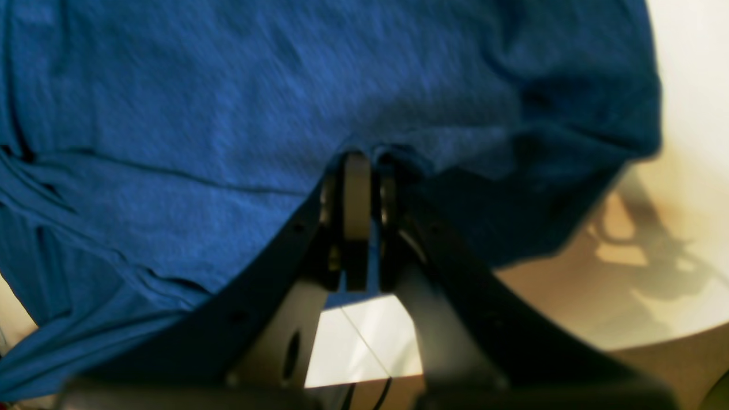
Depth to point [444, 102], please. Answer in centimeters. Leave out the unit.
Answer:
12.8
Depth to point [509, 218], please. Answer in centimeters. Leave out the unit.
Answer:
13.3
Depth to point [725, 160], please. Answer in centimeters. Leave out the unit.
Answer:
11.9
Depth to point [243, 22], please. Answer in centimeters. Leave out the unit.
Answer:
13.8
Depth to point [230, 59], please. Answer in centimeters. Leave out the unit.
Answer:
14.6
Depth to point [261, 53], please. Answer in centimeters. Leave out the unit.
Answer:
14.0
